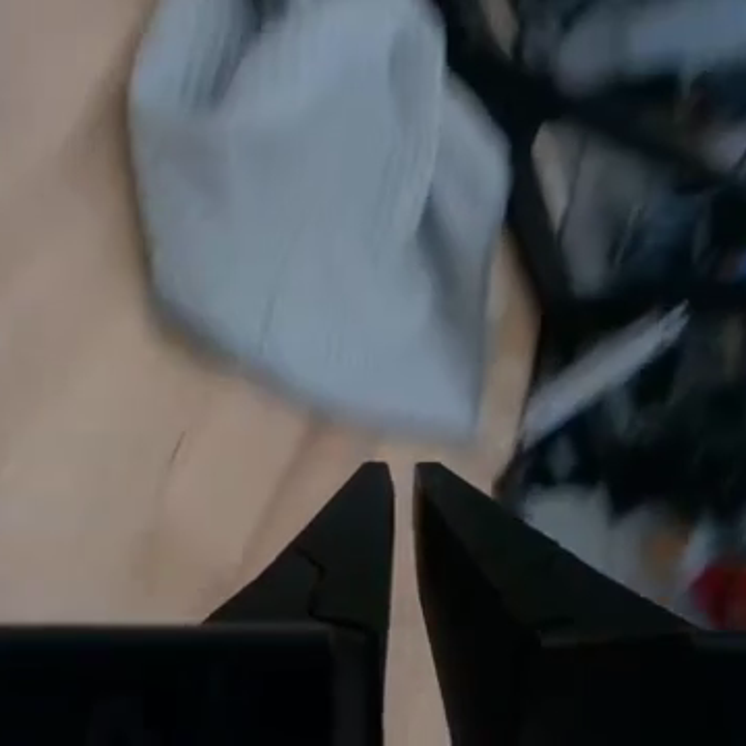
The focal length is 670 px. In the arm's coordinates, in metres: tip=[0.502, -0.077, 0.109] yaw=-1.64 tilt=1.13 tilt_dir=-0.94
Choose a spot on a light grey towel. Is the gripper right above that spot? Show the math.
Light grey towel: pixel (322, 156)
Where the gripper would land: (10, 519)
Gap right in the picture ~ 0.083 m
Gap up in the picture ~ 0.137 m
Picture right, in the arm's axes = (cos(yaw), sin(yaw)) = (cos(-1.64), sin(-1.64)) = (-0.069, -0.998)
Picture up, in the arm's axes = (-sin(yaw), cos(yaw)) = (0.998, -0.069)
Move = gap right * picture right + gap up * picture up = 0.083 * (-0.069, -0.998) + 0.137 * (0.998, -0.069) = (0.131, -0.092) m
New position = tip + move = (0.502, -0.077) + (0.131, -0.092) = (0.633, -0.169) m
Distance to move = sqrt(0.131**2 + (-0.092)**2) = 0.160 m
Lined up (within 0.02 m)? 0.160 >= 0.02, so no
